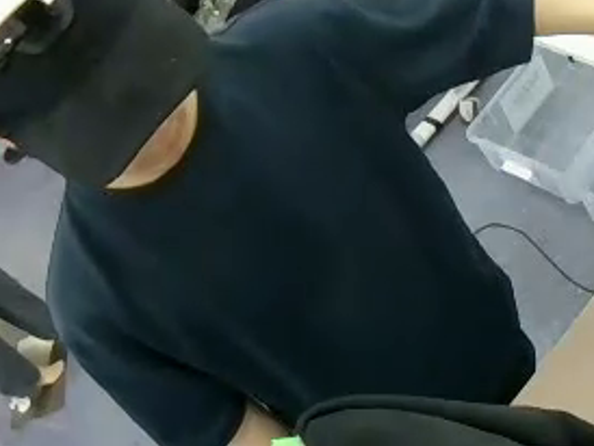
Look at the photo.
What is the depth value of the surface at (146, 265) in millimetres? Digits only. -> 736
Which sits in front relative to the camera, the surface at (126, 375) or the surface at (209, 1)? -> surface at (126, 375)
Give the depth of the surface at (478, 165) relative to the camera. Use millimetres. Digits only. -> 2287
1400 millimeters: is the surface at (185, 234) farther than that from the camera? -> no
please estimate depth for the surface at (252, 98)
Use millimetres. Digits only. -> 736
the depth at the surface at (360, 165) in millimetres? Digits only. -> 798
